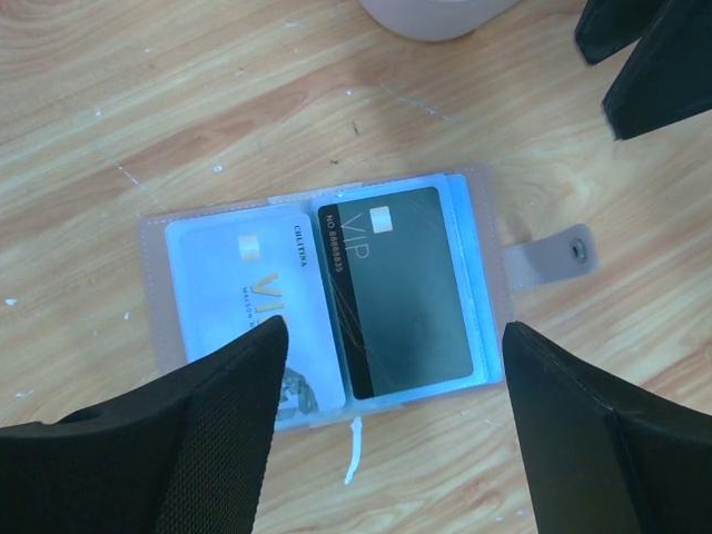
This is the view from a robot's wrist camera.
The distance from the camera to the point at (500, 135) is 9 inches.
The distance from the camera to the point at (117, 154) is 9 inches.
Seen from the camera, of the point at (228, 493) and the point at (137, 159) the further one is the point at (137, 159).
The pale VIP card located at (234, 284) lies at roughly 8 inches from the camera.
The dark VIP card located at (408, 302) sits 8 inches from the camera.
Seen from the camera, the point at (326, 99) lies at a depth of 9 inches.
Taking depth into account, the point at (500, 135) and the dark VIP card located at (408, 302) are 4 inches apart.
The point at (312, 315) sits 8 inches from the camera.
